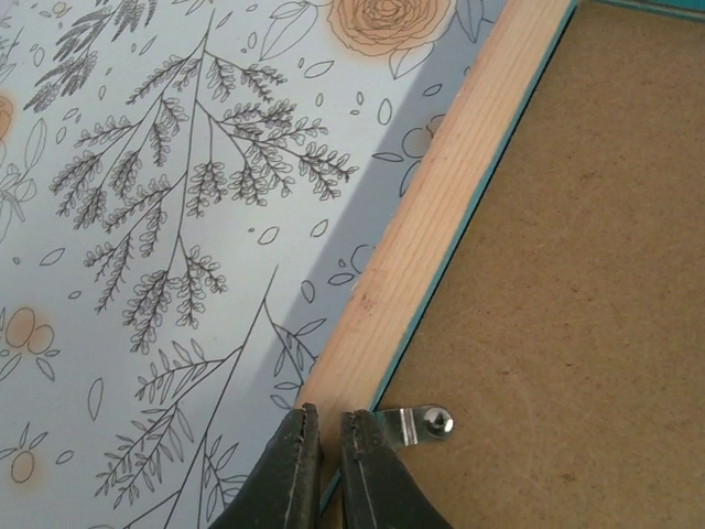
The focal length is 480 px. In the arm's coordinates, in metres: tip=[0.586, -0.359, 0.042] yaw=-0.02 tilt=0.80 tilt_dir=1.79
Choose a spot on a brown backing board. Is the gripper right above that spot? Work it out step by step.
Brown backing board: at (594, 352)
Where the gripper would land: (332, 435)
Offset right in the picture: about 0.054 m
Offset up in the picture: about 0.015 m
Picture right, in the arm's axes = (cos(yaw), sin(yaw)) = (cos(-0.02), sin(-0.02)) = (1.000, -0.020)
Picture up, in the arm's axes = (-sin(yaw), cos(yaw)) = (0.020, 1.000)
Move = offset right * picture right + offset up * picture up = 0.054 * (1.000, -0.020) + 0.015 * (0.020, 1.000) = (0.054, 0.014) m
Goal = tip + move = (0.586, -0.359) + (0.054, 0.014) = (0.640, -0.345) m
Length of the move = sqrt(0.054^2 + 0.014^2) = 0.056 m
Lined up (within 0.02 m)? 0.056 >= 0.02, so no
